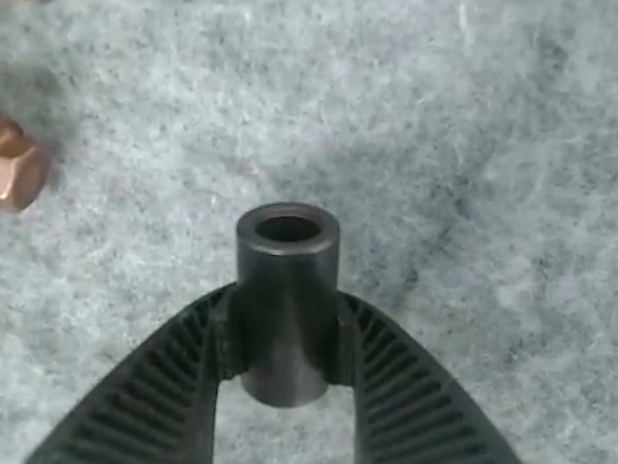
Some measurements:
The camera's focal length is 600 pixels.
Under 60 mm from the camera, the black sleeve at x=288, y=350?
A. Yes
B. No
B
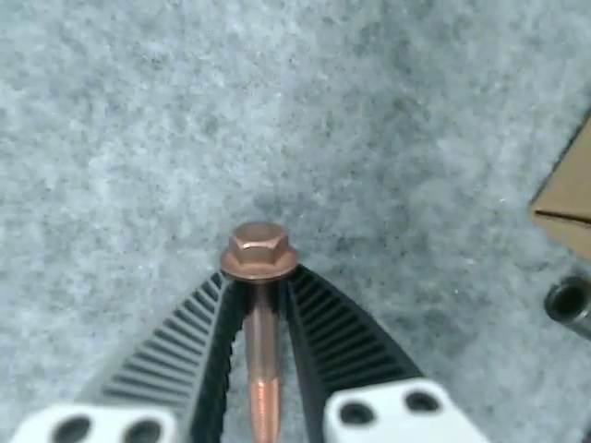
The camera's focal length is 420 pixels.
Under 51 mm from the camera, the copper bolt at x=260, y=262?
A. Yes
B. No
B
